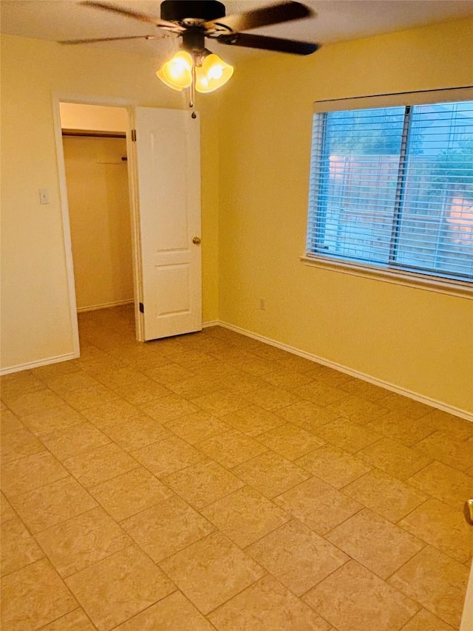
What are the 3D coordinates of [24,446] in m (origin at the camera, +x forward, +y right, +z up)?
(2.78, -1.22, -0.75)

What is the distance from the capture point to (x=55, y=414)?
315 cm

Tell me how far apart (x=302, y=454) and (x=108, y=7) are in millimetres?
2356

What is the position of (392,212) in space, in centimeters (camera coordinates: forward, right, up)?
(334, 108, 71)

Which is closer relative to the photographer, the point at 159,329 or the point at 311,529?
the point at 311,529

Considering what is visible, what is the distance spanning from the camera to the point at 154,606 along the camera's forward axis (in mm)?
1782

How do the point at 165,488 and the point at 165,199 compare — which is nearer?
the point at 165,488

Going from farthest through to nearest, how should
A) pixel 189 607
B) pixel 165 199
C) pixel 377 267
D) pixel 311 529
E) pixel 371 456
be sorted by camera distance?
pixel 165 199
pixel 377 267
pixel 371 456
pixel 311 529
pixel 189 607

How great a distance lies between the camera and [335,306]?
3.79m

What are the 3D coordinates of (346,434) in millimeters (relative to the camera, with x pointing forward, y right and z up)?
(2943, 670, -724)

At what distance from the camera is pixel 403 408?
10.7 feet

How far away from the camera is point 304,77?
365 cm

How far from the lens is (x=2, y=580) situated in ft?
6.18

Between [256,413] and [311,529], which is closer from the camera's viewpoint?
[311,529]

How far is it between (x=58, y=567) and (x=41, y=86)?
3126 mm

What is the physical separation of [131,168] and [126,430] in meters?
2.21

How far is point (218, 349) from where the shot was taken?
170 inches

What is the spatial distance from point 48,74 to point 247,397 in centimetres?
271

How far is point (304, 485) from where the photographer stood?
2.47m

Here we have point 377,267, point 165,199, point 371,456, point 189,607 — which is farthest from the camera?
point 165,199

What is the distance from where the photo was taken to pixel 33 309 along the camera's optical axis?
3777 millimetres

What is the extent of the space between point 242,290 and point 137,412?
1.85 metres

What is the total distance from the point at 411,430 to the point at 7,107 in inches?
135
